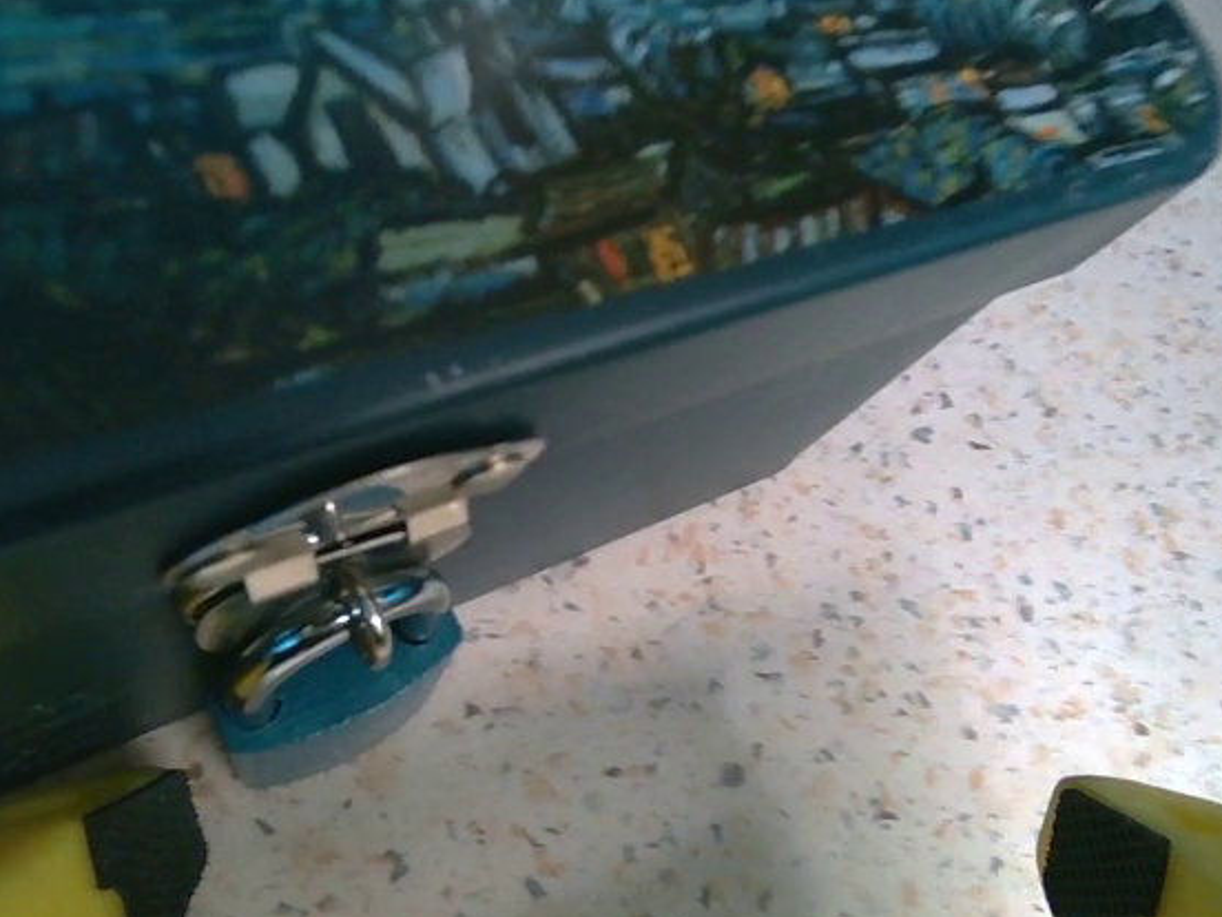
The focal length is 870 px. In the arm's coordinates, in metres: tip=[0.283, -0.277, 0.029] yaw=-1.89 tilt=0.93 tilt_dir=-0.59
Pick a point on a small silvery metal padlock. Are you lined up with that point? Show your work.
Small silvery metal padlock: pixel (322, 605)
Going straight down, the gripper lands at: (562, 828)
Error right in the picture ≈ -0.033 m
Error up in the picture ≈ 0.014 m
Picture right, in the arm's axes = (cos(yaw), sin(yaw)) = (cos(-1.89), sin(-1.89)) = (-0.314, -0.949)
Picture up, in the arm's axes = (-sin(yaw), cos(yaw)) = (0.949, -0.314)
Move = error right * picture right + error up * picture up = -0.033 * (-0.314, -0.949) + 0.014 * (0.949, -0.314) = (0.024, 0.027) m
New position = tip + move = (0.283, -0.277) + (0.024, 0.027) = (0.307, -0.250) m
Length of the move = sqrt(0.024^2 + 0.027^2) = 0.036 m
Lined up (within 0.02 m)? 0.036 >= 0.02, so no
